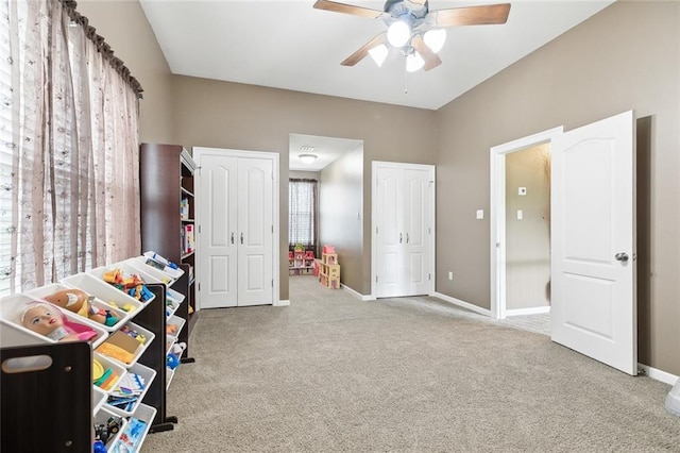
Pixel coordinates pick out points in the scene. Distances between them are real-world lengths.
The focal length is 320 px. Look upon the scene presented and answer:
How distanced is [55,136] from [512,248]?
4341 millimetres

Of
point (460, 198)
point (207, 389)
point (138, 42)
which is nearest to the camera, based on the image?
point (207, 389)

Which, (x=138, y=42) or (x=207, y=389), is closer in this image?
(x=207, y=389)

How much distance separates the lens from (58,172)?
4.67ft

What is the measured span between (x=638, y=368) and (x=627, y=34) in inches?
103

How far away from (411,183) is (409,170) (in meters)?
0.20

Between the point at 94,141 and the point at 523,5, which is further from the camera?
the point at 523,5

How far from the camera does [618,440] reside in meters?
1.65

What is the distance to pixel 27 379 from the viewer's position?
0.86 m

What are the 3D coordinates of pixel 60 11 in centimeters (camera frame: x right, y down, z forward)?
(-128, -99, 145)

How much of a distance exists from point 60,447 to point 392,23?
2.75 meters

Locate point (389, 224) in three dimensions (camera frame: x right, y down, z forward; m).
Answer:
(0.76, -0.02, 4.88)

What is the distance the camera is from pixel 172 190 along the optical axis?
2.74 meters

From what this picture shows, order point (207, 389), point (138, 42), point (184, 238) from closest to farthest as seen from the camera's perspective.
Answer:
1. point (207, 389)
2. point (138, 42)
3. point (184, 238)

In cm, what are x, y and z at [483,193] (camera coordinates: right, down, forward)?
(185, -43, 406)

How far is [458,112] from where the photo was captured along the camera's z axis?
14.9ft

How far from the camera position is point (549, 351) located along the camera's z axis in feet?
9.29

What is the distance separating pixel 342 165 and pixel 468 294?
313cm

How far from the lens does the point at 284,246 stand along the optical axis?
14.5 feet

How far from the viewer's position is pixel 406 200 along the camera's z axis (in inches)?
195

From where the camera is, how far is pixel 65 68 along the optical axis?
1462mm

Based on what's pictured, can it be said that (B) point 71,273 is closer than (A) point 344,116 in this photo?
Yes

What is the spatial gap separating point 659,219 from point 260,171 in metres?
4.04
